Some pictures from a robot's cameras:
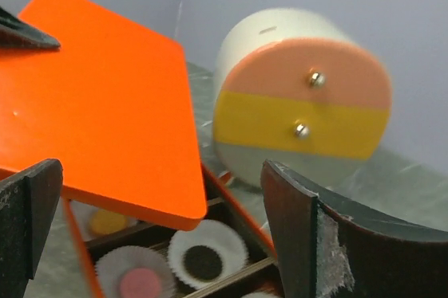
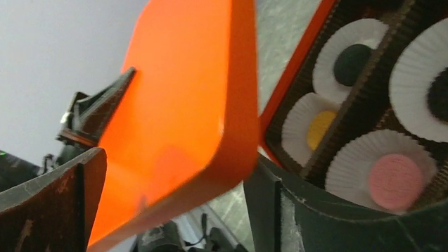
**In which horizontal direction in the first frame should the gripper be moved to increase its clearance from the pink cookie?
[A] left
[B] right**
B

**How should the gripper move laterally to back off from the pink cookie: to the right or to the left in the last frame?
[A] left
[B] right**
A

